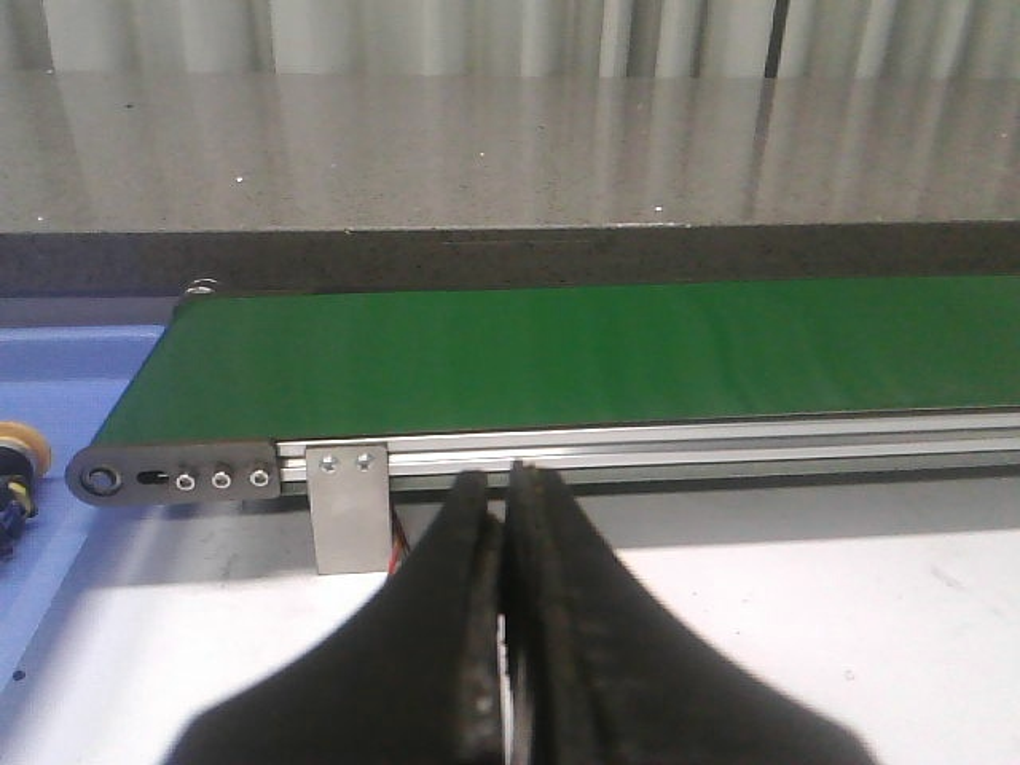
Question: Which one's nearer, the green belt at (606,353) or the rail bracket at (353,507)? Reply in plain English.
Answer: The rail bracket is nearer the lens.

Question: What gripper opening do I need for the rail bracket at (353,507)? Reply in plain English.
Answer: Close to 0.034 metres.

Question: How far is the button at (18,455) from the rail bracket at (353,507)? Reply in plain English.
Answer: Estimated: 0.175 metres.

